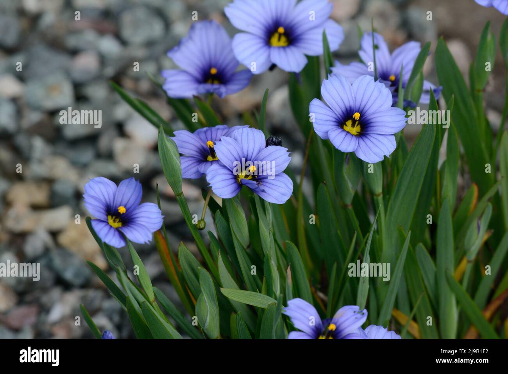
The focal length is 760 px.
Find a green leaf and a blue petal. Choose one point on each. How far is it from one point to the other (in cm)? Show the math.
Green leaf: at (464, 117), depth: about 25.1 cm
Blue petal: at (316, 38), depth: about 23.0 cm
Difference across the image: about 5.5 cm
Depth difference = 25.1 - 23.0 = 2.1 cm
Distance = sqrt(difference across the image^2 + depth difference^2) = sqrt(5.5^2 + 2.1^2) = 5.9 cm
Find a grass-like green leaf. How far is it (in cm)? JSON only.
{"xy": [248, 297], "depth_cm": 19.6}
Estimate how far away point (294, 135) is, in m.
0.368
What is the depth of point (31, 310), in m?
0.306
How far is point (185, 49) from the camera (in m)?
0.233
